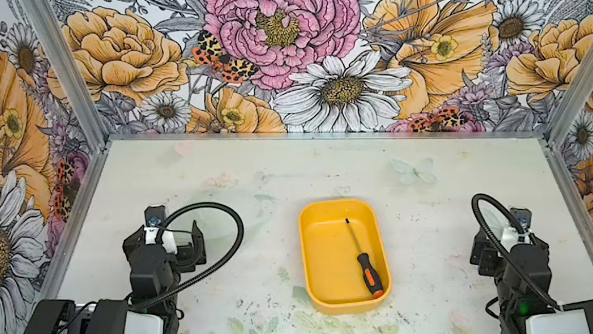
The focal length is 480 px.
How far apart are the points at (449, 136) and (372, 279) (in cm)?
54.0
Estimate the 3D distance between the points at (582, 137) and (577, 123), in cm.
5.1
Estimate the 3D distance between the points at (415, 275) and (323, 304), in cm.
22.9
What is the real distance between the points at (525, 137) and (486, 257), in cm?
55.4
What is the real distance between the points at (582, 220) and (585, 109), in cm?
27.1
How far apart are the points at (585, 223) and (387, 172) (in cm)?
47.8
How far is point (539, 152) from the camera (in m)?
1.22
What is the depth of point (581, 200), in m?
1.17
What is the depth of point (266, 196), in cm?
112.1
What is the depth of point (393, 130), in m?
1.28
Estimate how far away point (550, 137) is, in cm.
126.2
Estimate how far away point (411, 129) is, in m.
1.28
